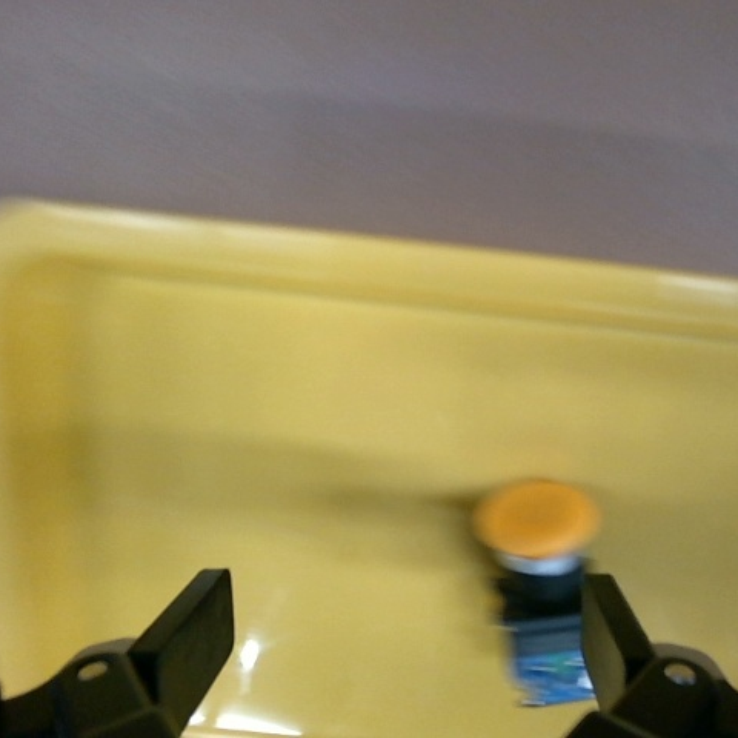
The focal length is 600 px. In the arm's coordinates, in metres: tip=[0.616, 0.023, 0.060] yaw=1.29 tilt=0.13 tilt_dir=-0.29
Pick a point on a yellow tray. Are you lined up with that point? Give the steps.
Yellow tray: at (283, 406)
Where the gripper would land: (422, 488)
Error right in the image ≈ -0.050 m
Error up in the image ≈ 0.033 m
Image right, in the arm's axes = (cos(yaw), sin(yaw)) = (cos(1.29), sin(1.29)) = (0.277, 0.961)
Image up, in the arm's axes = (-sin(yaw), cos(yaw)) = (-0.961, 0.277)
Move = error right × image right + error up × image up = -0.050 × (0.277, 0.961) + 0.033 × (-0.961, 0.277) = (-0.046, -0.039) m
Target = tip + move = (0.616, 0.023) + (-0.046, -0.039) = (0.570, -0.016) m
Distance to move = √((-0.046)² + (-0.039)²) = 0.060 m
Lined up (within 0.02 m)? 0.060 ≥ 0.02, so no
